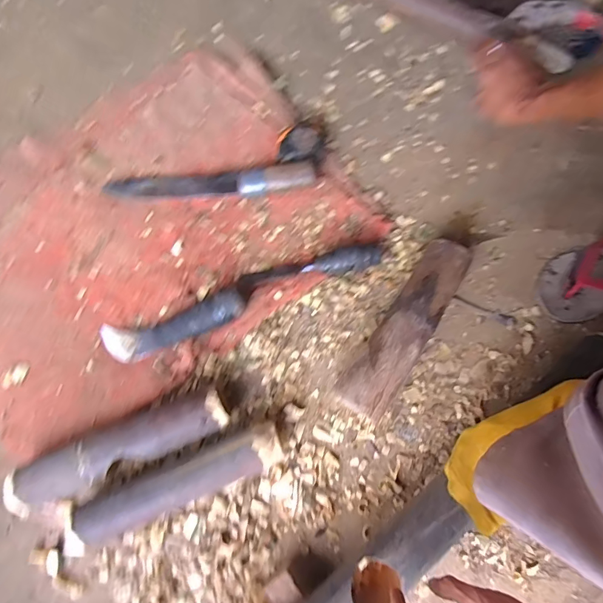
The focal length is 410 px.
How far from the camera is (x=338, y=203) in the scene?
63.0 cm

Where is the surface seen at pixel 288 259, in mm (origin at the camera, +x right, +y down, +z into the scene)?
(-19, -60, 610)

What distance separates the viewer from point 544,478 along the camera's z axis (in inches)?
11.55

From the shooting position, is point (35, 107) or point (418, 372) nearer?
point (418, 372)

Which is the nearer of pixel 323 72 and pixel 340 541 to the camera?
pixel 340 541

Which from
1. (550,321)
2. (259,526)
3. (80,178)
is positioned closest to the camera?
(259,526)

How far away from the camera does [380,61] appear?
698 mm

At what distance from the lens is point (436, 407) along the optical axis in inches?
21.84

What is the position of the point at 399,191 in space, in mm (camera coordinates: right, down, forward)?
(149, -165, 636)

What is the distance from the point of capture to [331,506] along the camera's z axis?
520mm

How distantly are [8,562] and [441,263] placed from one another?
680mm

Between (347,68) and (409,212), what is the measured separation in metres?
0.259

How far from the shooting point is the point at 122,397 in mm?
534

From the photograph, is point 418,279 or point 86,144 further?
point 86,144

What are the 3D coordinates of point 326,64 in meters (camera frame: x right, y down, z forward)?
(0.041, -0.381, 0.695)

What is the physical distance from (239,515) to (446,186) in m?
0.553

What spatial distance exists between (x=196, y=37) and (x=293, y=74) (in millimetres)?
180

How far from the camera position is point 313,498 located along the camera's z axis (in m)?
0.525

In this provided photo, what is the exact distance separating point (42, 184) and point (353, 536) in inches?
26.59

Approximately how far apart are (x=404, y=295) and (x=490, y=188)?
0.240 meters

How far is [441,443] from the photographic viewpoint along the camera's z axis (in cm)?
54.2

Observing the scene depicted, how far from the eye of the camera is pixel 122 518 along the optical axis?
0.474m

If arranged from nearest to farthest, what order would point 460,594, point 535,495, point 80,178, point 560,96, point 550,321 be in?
point 535,495
point 460,594
point 560,96
point 550,321
point 80,178
